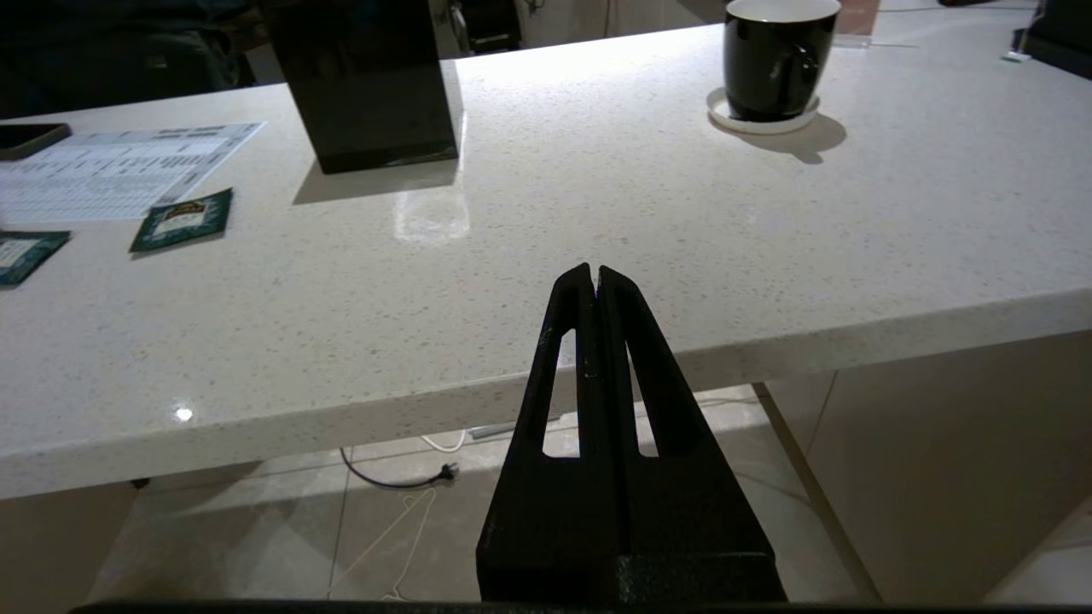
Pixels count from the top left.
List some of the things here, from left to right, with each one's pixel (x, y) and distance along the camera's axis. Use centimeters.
1. green tea bag packet: [167, 225]; 47.7 cm
2. black box: [365, 78]; 47.8 cm
3. white saucer: [717, 101]; 56.0 cm
4. black mug: [776, 52]; 45.9 cm

